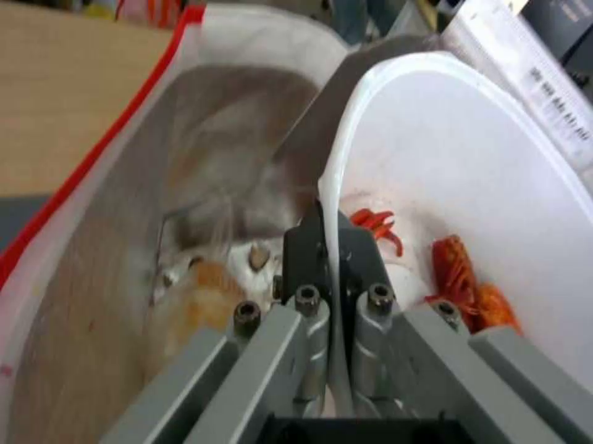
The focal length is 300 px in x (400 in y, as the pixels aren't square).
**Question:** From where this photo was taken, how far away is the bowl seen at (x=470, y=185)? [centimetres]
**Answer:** 20.8 cm from the camera.

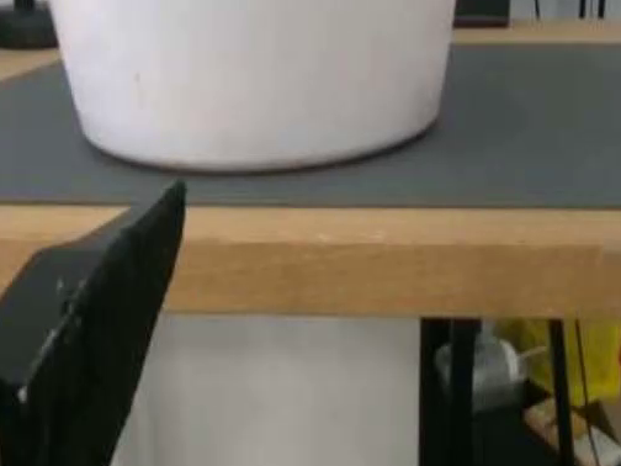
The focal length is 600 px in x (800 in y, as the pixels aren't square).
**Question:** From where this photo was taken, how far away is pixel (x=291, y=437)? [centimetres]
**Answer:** 108.5 cm from the camera.

